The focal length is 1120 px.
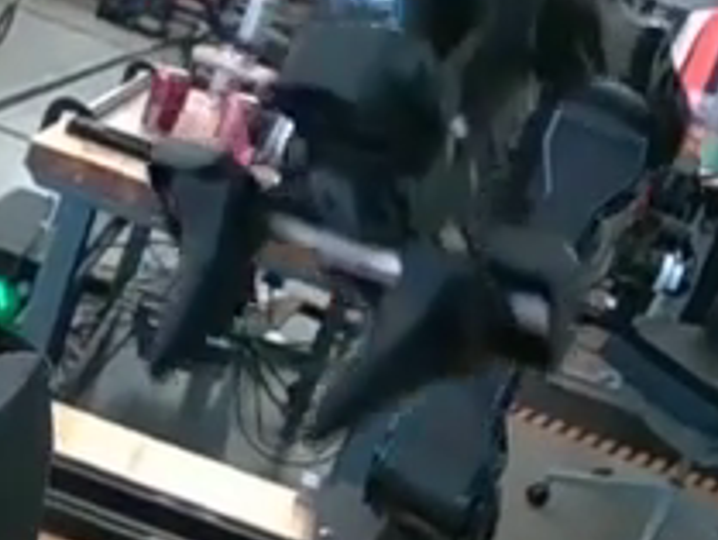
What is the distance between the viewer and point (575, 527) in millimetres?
3209

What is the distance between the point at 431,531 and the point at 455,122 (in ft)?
1.329

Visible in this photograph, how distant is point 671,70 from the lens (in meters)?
0.730

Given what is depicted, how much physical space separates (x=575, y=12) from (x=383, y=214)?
13.3 centimetres

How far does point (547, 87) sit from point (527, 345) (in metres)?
0.136

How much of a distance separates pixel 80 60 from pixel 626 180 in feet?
18.024

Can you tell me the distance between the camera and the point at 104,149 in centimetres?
186.8

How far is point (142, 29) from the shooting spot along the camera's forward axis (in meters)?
5.844

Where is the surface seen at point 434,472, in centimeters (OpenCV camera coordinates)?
(4.9, 13.3, 74.5)

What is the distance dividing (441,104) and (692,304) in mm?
3370

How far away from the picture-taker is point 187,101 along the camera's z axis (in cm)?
224.3

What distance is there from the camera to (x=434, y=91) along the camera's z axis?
40.0cm

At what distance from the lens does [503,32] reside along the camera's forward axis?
436 mm

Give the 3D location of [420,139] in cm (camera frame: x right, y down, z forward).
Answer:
(2.3, -4.9, 41.5)

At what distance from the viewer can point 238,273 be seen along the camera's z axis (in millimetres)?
440

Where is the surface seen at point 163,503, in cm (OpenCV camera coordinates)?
(-14.6, 17.2, 83.0)

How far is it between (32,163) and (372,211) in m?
1.464

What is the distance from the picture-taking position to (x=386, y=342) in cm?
38.9
